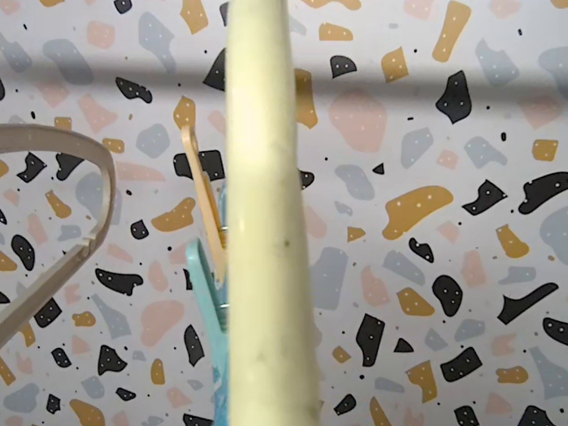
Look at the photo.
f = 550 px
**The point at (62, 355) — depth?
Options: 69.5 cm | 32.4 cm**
69.5 cm

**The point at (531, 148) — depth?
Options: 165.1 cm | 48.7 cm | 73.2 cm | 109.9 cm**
48.7 cm

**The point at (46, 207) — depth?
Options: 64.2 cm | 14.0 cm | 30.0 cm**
64.2 cm

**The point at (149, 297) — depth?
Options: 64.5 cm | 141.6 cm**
64.5 cm

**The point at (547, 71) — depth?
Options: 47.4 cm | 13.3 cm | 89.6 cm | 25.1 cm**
47.4 cm

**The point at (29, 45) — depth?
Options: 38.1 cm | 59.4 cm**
59.4 cm

